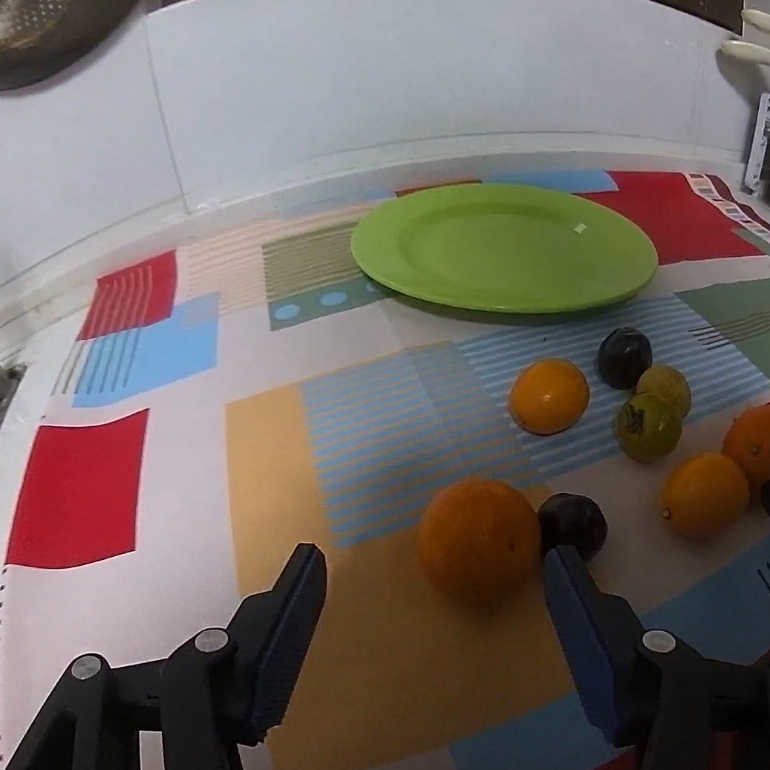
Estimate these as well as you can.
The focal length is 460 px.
### What's the distance between the green plate located at [511, 249] and the yellow-green fruit located at [660, 379]? Roughly is fine. Answer in a sentence.
The green plate located at [511, 249] and the yellow-green fruit located at [660, 379] sit about 17 centimetres from each other.

### With the gripper opened to 1.6 centimetres, will the orange located at [549, 396] fit between the fingers? Reply YES or NO.
NO.

### Quick one: depth of the yellow-green fruit located at [660, 379]? Roughly is fine. Answer in a sentence.
Relative to the camera, the yellow-green fruit located at [660, 379] sits at a depth of 19 centimetres.

